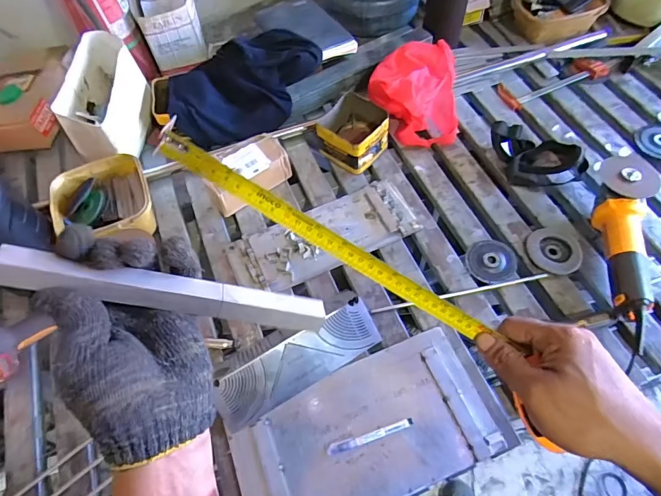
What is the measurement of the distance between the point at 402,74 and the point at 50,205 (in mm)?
726

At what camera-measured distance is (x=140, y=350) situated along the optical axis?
300mm

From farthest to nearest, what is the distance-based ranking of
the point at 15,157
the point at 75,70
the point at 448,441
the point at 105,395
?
the point at 15,157
the point at 75,70
the point at 448,441
the point at 105,395

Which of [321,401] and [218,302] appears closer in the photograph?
[218,302]

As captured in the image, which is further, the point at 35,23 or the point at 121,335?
the point at 35,23

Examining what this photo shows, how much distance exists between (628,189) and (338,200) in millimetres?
514

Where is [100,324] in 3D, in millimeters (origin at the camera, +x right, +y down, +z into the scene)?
(-159, 53, 295)

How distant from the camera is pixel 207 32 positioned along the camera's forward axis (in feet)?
3.743

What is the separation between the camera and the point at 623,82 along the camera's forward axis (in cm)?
96.6

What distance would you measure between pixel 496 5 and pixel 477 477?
1.357 m

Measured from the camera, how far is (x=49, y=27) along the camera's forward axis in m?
1.028

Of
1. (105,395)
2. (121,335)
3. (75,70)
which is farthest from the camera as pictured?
(75,70)

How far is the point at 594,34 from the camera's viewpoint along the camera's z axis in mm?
1010

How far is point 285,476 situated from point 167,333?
0.415m

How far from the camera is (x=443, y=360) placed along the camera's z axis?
26.83 inches

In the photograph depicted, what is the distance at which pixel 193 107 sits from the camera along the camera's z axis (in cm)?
88.0

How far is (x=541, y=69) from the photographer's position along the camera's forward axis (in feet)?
3.304

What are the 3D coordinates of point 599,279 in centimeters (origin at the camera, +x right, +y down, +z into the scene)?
(46.9, 5.5, 74.2)

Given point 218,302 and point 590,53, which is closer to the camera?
point 218,302

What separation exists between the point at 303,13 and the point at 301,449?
896mm

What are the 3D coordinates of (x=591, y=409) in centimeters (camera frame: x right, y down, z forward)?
(18.6, 11.5, 30.4)

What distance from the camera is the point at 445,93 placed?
89.9cm

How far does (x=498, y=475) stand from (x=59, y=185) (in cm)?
145.0
